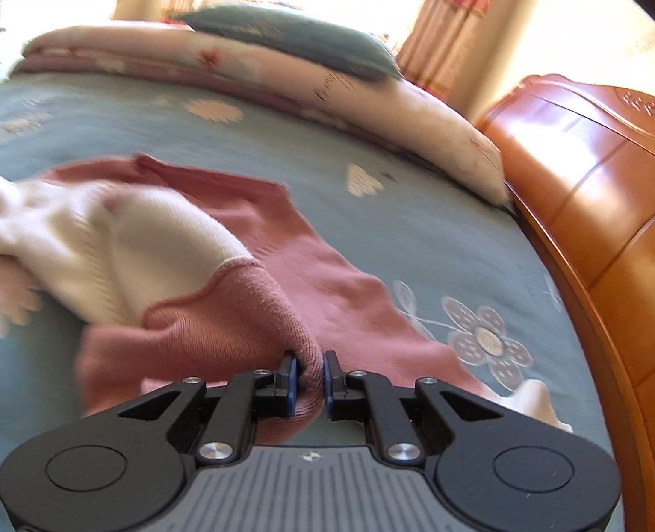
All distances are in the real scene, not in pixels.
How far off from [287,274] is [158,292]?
0.17 meters

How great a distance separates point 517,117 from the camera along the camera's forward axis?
3.476 ft

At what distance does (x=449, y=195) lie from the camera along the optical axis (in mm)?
757

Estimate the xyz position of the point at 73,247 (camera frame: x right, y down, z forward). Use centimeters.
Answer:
(-20.2, -1.9, 19.5)

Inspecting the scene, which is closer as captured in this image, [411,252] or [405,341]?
[405,341]

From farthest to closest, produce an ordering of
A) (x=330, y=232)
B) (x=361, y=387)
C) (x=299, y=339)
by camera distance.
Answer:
(x=330, y=232) → (x=299, y=339) → (x=361, y=387)

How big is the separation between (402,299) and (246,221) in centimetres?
20.8

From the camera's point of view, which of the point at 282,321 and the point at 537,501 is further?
the point at 282,321

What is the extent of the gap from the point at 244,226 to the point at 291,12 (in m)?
0.84

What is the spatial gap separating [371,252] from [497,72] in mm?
2063

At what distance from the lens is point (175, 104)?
2.053ft

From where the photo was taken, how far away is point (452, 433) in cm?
6.0

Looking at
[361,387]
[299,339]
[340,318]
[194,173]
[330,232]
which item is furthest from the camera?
[330,232]

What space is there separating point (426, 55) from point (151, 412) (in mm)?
2438

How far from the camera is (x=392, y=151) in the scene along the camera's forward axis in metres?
0.85

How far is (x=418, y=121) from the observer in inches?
30.39

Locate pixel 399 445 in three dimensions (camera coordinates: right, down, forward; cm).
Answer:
(1.5, 3.7, 5.7)

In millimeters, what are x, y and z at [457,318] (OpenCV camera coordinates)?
(175, 69, 399)

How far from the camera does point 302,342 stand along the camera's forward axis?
13.6cm

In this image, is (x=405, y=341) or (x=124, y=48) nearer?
(x=405, y=341)

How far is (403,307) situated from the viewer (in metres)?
0.37

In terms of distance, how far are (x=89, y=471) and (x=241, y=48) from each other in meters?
0.93

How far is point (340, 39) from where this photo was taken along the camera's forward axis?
2.366 ft
